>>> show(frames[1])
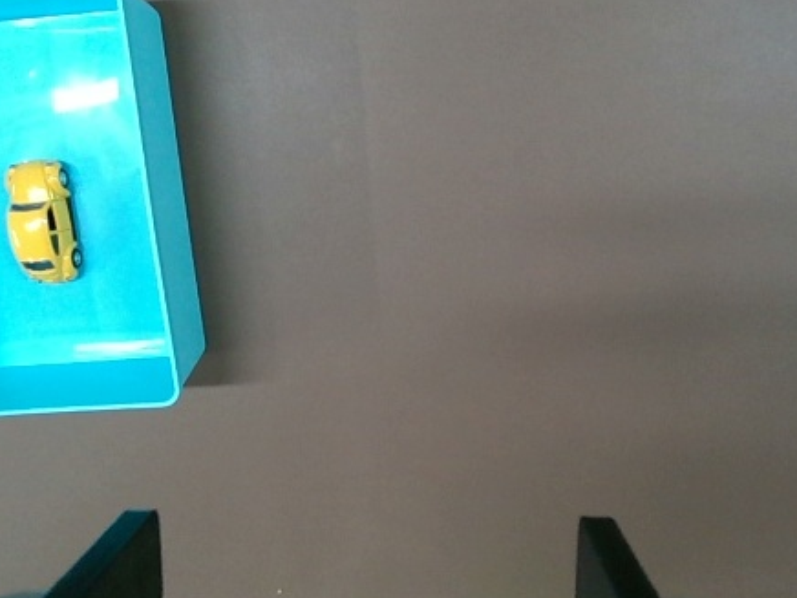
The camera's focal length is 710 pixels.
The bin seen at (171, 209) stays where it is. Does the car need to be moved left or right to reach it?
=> right
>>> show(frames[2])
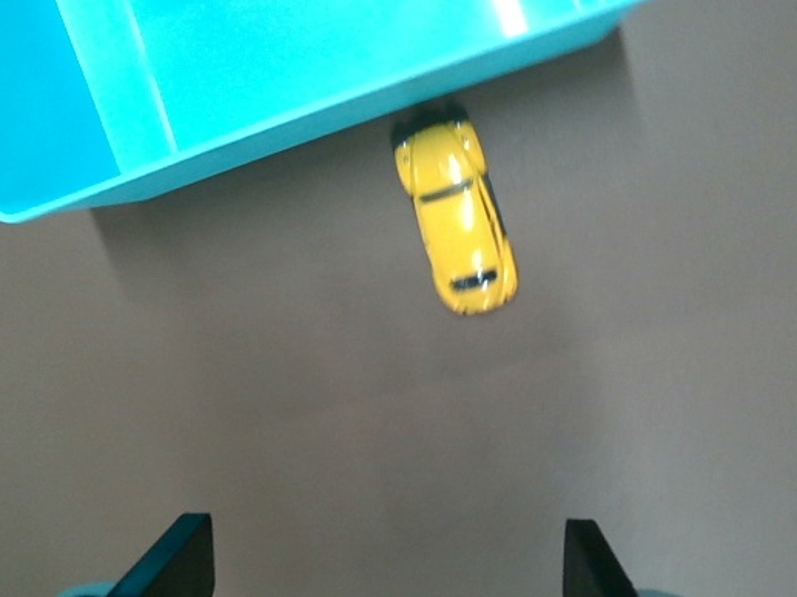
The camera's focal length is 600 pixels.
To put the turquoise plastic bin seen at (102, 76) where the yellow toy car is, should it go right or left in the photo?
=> right
